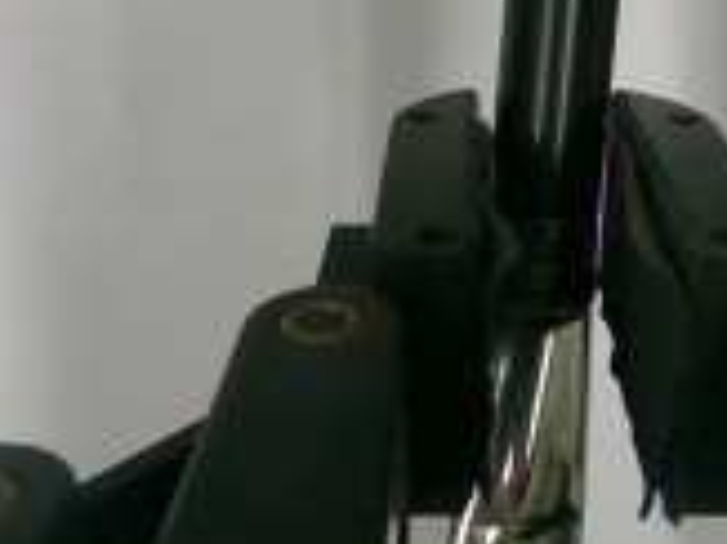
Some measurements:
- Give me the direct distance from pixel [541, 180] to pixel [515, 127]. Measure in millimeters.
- 6 mm
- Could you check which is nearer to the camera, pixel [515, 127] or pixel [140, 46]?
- pixel [515, 127]
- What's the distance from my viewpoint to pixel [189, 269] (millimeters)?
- 189 mm
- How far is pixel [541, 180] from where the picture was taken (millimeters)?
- 93 mm
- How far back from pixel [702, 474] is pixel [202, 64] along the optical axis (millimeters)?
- 104 mm
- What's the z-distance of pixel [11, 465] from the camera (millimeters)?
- 64 mm
